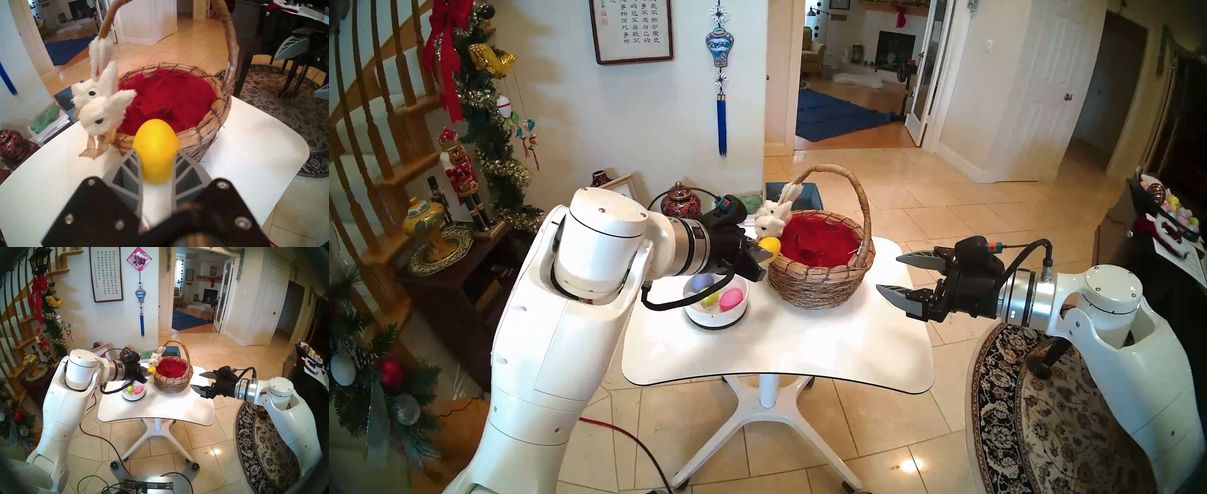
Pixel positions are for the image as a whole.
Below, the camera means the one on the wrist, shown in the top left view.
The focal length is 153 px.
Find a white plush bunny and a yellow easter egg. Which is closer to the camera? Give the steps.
White plush bunny: pixel (104, 116), depth: about 18.6 cm
Yellow easter egg: pixel (155, 149), depth: about 11.6 cm
Depths: 11.6 < 18.6
Closer: yellow easter egg
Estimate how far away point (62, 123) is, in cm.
112.2
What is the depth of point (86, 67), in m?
2.523
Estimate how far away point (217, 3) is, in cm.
16.4
